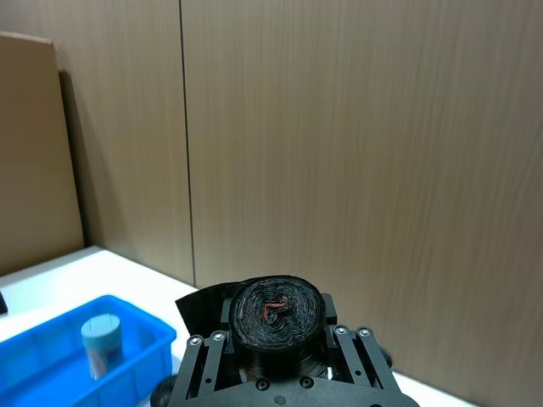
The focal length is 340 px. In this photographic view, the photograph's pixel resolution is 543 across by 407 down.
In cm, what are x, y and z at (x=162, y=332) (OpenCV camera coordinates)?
(-15.5, 18.6, 48.0)

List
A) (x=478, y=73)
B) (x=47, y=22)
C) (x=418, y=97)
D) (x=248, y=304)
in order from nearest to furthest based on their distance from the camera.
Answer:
1. (x=248, y=304)
2. (x=478, y=73)
3. (x=418, y=97)
4. (x=47, y=22)

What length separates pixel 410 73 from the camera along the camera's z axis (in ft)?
1.32

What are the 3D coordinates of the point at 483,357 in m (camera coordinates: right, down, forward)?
(0.280, 0.202, 0.434)

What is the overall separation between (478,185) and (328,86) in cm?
22.9

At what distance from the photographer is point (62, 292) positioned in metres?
0.70

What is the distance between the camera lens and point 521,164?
0.36 m

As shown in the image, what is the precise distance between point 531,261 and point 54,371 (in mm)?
651

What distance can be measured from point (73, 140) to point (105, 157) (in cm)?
13.6

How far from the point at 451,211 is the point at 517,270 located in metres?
0.10

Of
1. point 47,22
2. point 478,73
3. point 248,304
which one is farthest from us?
point 47,22

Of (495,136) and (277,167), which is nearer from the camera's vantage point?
(495,136)

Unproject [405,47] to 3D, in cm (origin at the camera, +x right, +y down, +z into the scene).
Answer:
(16.3, -18.9, 40.0)

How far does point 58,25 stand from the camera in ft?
2.54

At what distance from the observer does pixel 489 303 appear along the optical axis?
41.5cm

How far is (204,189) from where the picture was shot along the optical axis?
645mm

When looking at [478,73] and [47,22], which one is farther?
[47,22]

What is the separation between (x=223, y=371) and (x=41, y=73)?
34.82 inches

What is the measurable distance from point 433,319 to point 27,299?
744mm

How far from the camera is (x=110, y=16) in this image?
0.67 metres

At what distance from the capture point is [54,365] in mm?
496

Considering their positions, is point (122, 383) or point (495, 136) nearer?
point (495, 136)

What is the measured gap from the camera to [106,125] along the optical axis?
0.77 meters
